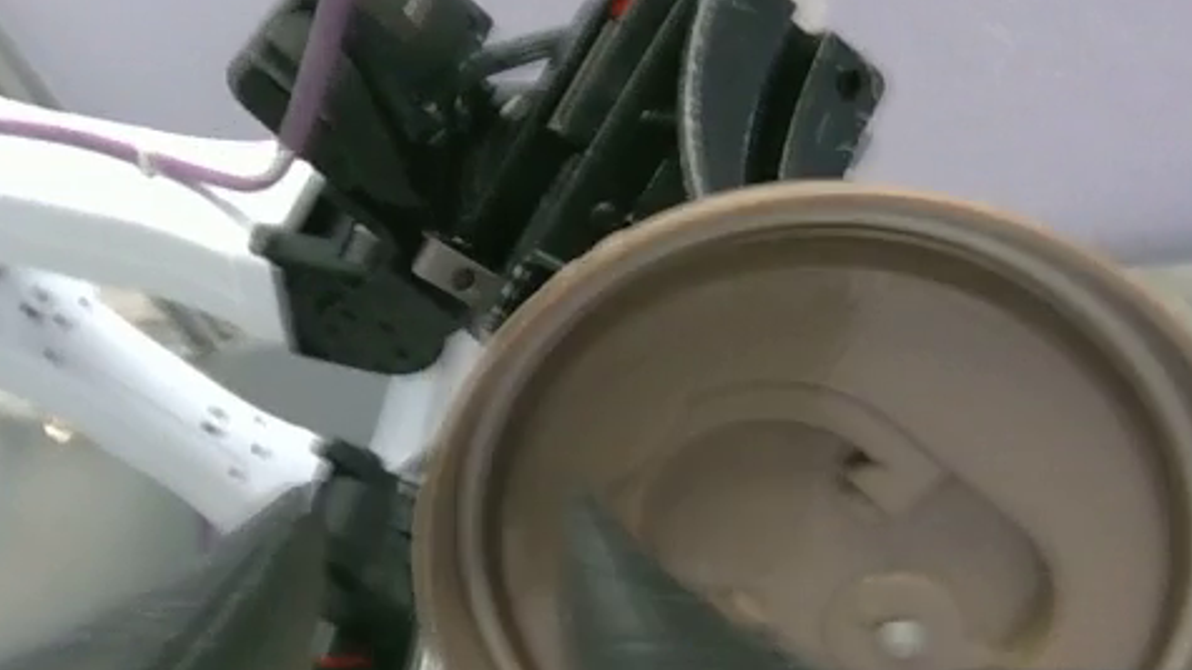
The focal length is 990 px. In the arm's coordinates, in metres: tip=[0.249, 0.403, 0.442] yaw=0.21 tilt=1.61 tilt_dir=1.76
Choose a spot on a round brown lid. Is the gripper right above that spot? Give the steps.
Round brown lid: at (922, 442)
Spot straight below the gripper: (474, 569)
Error right in the picture ≈ 0.071 m
Error up in the picture ≈ 0.005 m
Picture right, in the arm's axes = (cos(yaw), sin(yaw)) = (cos(0.21), sin(0.21)) = (0.978, 0.208)
Picture up, in the arm's axes = (-sin(yaw), cos(yaw)) = (-0.208, 0.978)
Move = error right × picture right + error up × picture up = 0.071 × (0.978, 0.208) + 0.005 × (-0.208, 0.978) = (0.068, 0.020) m
Goal = tip + move = (0.249, 0.403) + (0.068, 0.020) = (0.317, 0.423) m
Distance to move = √(0.068² + 0.020²) = 0.071 m
Lined up (within 0.02 m)? 0.071 ≥ 0.02, so no
